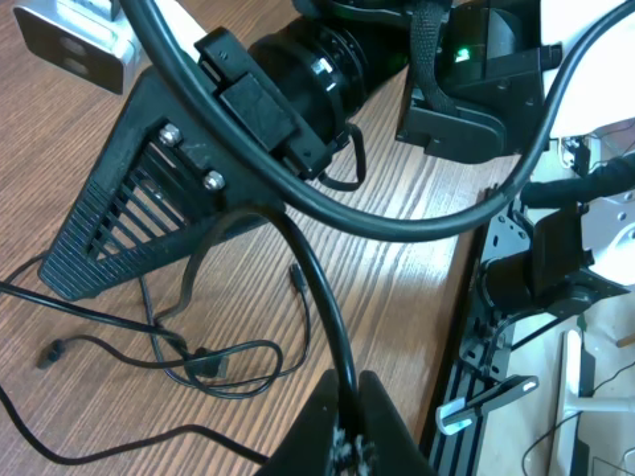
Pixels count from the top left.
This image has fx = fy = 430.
Q: distance pixel (274, 130) and pixel (172, 312)
A: 370 mm B: 224 mm C: 1009 mm D: 611 mm
A: B
Q: If I'm looking through this camera, how far away is pixel (225, 440)?
A: 204 mm B: 331 mm
A: B
Q: What distance separates pixel (465, 300) from the camera?
A: 475 mm B: 256 mm
A: A
